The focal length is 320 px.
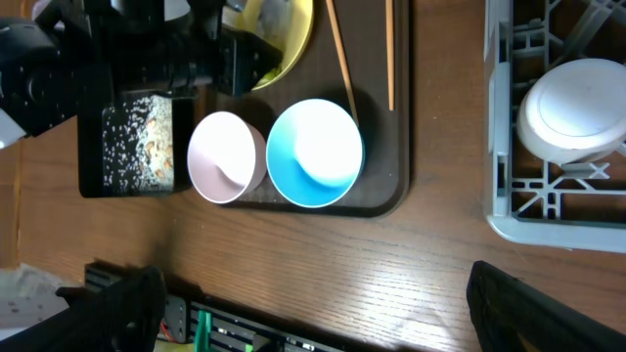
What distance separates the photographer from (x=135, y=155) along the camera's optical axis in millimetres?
572

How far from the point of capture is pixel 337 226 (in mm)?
389

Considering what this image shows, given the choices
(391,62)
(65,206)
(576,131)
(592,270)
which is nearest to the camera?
(576,131)

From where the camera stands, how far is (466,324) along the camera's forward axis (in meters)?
0.323

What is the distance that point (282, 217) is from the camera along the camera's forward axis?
426 millimetres

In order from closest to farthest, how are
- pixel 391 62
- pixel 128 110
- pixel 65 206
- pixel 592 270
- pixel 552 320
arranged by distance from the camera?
1. pixel 552 320
2. pixel 592 270
3. pixel 391 62
4. pixel 128 110
5. pixel 65 206

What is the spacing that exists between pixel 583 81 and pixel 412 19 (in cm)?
19.3

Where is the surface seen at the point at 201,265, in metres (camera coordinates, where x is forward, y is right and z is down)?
(0.497, -0.171, 0.143)

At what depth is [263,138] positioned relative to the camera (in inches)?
16.73

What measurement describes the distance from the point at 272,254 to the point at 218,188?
4.68 inches

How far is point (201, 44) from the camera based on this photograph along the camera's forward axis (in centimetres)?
32.3

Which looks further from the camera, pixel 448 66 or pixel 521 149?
pixel 448 66

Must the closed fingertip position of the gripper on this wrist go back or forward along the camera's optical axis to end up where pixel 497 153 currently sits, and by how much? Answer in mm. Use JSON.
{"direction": "forward", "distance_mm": 129}

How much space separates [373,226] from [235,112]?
253 mm

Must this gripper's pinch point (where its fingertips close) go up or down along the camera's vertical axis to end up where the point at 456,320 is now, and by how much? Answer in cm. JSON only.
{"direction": "down", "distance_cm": 11.6}

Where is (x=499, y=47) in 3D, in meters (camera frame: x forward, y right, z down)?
(0.223, 0.134, -0.090)

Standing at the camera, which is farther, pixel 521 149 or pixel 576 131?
pixel 521 149

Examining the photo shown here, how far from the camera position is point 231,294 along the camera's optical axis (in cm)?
46.8

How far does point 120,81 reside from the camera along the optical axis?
0.279 meters

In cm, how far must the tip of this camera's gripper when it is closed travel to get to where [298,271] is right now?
33.3

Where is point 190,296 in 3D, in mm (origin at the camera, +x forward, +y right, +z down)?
(499, -189, 193)

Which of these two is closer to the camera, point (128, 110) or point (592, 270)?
point (592, 270)

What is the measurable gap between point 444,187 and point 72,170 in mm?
738

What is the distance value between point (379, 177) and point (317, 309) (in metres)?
0.186

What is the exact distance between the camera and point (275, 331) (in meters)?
0.410

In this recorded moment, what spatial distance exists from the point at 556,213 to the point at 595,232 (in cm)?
3.0

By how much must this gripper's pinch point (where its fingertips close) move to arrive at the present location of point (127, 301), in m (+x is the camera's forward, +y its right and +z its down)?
(-0.017, -0.045, -0.004)
